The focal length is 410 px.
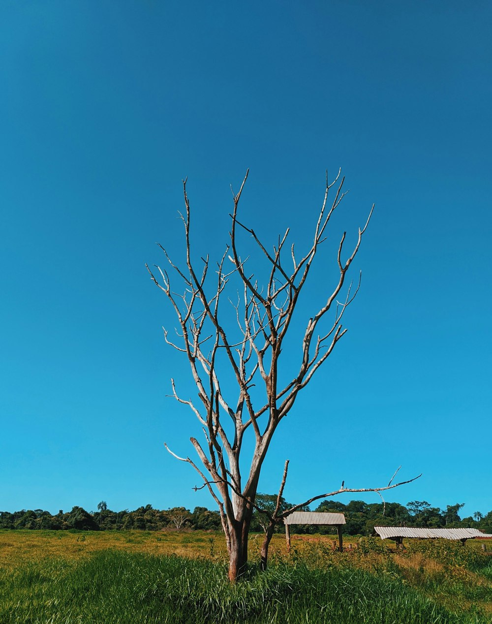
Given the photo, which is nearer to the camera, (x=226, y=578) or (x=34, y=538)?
(x=226, y=578)

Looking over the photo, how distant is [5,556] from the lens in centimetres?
1265

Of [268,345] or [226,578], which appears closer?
[226,578]

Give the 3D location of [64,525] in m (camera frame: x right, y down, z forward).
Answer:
(-11.45, 13.47, 26.20)

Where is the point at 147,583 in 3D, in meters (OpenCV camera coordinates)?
(-1.20, 3.31, 5.07)

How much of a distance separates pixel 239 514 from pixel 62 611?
233cm

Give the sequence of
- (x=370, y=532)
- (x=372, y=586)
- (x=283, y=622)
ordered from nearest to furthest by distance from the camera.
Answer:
(x=283, y=622), (x=372, y=586), (x=370, y=532)

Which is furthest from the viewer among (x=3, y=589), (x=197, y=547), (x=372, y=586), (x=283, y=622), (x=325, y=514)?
(x=325, y=514)

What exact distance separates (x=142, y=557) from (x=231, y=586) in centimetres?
415

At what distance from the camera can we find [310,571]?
5047mm

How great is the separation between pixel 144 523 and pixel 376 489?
29350 mm

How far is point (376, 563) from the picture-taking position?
35.6ft

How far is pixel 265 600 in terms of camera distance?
13.8ft

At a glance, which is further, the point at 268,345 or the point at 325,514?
the point at 325,514

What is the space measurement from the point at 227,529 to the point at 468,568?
14.7m

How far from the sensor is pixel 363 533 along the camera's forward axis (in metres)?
33.0

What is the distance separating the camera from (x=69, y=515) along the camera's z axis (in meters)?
28.0

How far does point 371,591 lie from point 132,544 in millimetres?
16502

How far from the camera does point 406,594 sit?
502 cm

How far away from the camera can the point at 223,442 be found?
5.12 metres

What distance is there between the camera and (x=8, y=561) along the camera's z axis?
1141cm

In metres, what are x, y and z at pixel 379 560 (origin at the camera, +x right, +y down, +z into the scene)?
(3.87, 7.21, 12.03)

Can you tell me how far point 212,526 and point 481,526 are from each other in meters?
27.2
